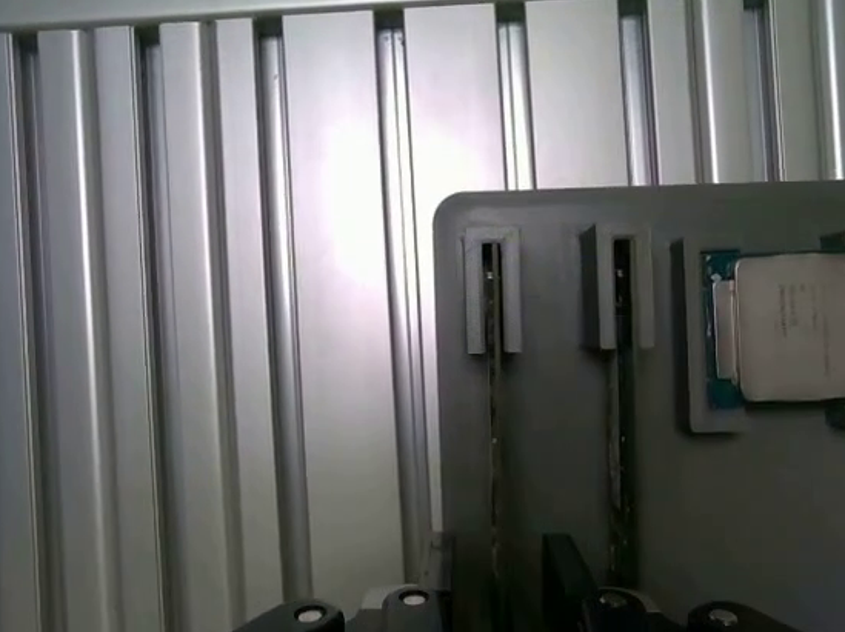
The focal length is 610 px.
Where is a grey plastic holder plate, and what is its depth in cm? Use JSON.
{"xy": [793, 562], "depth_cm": 18.5}
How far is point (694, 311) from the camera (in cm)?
17.6
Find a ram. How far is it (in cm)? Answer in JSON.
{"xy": [494, 409], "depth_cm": 17.9}
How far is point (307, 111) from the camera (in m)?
0.196
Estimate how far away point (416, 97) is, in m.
0.195
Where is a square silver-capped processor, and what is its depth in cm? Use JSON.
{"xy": [799, 329], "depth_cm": 17.2}
